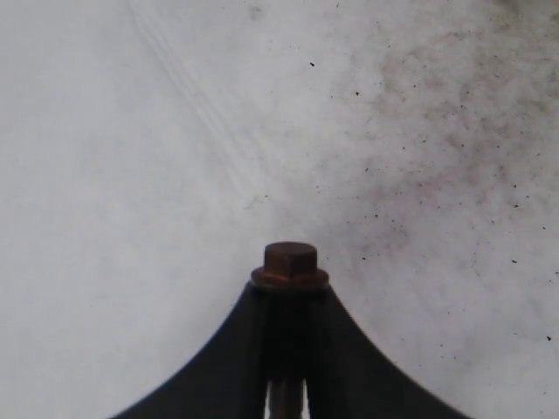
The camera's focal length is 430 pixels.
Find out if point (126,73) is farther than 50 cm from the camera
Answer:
no
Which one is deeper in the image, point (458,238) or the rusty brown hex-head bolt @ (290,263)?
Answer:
The farther one is point (458,238).
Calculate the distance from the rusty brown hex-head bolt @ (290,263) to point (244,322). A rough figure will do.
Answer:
I get 2 cm.
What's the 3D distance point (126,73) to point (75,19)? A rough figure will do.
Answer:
6 cm or so.
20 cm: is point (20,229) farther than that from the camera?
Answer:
yes
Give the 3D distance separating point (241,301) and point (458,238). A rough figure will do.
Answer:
Close to 16 cm.
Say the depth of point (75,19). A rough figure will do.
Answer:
Looks like 29 cm.
